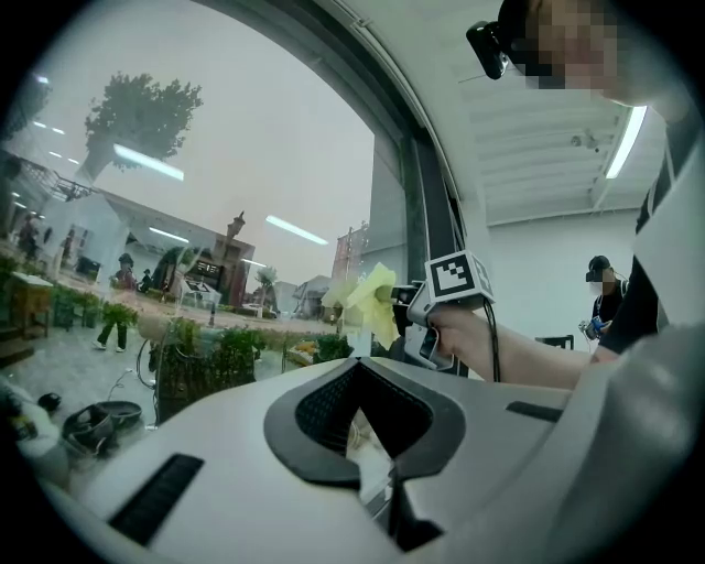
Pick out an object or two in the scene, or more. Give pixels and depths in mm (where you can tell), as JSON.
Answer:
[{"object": "cap", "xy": [598, 264]}, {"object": "cloth", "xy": [375, 301], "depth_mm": 300}]

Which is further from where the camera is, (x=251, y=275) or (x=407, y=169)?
(x=407, y=169)

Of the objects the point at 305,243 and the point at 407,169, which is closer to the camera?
the point at 305,243

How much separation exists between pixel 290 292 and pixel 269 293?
6.0 centimetres

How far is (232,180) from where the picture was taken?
33.1 centimetres

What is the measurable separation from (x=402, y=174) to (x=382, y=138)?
277 millimetres

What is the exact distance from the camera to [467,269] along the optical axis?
182mm

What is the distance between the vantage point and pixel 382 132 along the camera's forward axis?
2.897 ft

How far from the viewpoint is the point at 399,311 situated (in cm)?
26.8

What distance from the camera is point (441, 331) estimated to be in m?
0.20

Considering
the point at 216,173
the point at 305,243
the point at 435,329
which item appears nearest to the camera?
the point at 435,329

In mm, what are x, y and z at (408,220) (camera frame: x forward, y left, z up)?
(841, -288, 304)

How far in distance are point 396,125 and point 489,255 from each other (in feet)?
4.42

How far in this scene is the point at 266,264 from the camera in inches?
16.02

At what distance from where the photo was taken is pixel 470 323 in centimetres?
18.1

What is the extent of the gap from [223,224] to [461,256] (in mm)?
478

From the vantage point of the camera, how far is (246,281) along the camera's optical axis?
37.2 centimetres

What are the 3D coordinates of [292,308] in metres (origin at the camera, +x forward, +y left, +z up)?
(0.454, 0.177, -0.090)
